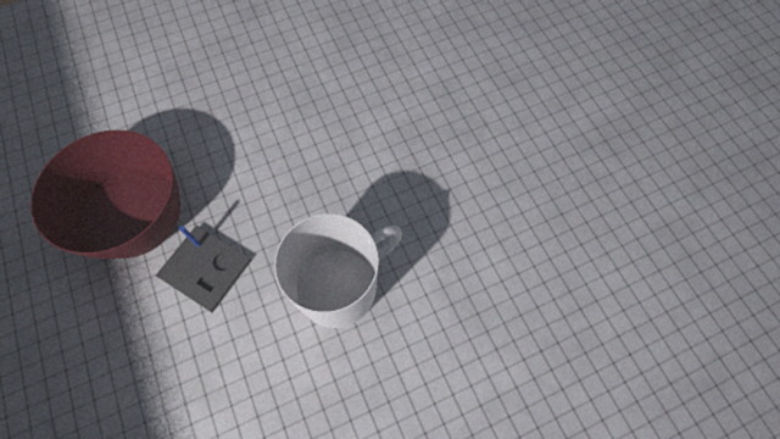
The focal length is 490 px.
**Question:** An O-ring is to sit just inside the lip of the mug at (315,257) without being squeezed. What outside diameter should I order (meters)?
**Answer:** ~0.097 meters

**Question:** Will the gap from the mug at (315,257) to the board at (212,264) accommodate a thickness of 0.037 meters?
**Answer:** Yes

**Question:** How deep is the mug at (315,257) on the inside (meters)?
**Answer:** ~0.095 meters

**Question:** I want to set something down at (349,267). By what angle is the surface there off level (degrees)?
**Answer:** ~0°

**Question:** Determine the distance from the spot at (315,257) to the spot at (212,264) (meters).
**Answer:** ~0.116 meters

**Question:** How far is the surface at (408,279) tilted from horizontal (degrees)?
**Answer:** ~0°

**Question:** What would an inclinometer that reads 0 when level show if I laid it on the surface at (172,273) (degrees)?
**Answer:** ~0°

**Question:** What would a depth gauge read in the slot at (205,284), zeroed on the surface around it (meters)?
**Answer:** ~0.006 meters

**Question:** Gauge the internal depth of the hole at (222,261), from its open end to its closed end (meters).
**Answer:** ~0.004 meters

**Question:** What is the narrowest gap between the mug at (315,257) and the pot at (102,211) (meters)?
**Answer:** ~0.144 meters

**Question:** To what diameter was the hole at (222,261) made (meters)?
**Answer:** ~0.022 meters

